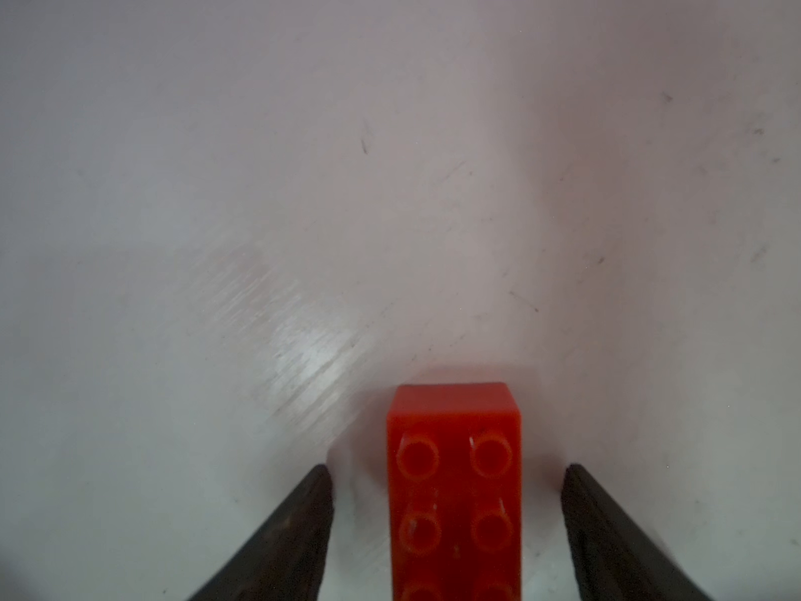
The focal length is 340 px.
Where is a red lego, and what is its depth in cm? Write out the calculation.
Position in the image: (453, 426)
Opposite edges: (389, 493), (520, 491)
Size in pixels = sqrt((520 - 389)^2 + (493 - 491)^2) = 131 px
Real size ≈ 3.0 cm
Distance = focal length * real size / size in pixels = 340 * 3.0 / 131 = 7.8 cm
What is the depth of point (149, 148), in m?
0.087
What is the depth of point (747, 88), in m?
0.090
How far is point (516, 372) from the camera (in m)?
0.096
